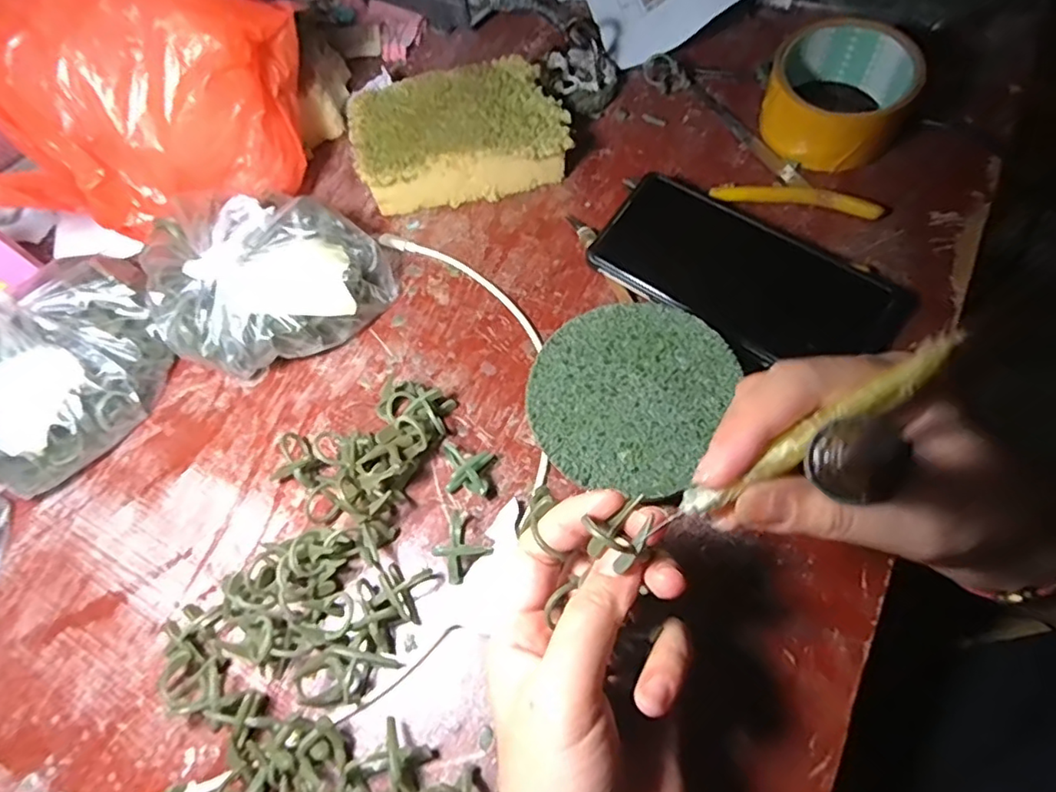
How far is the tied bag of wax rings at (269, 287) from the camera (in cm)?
35.6
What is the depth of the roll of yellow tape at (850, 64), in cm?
39.1
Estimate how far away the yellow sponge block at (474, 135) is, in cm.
40.5
